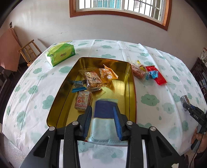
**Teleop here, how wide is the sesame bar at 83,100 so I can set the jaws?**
3.7cm or so.

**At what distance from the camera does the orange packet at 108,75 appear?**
About 23.6cm.

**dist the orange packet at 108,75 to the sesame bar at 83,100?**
Straight line: 10.6cm.

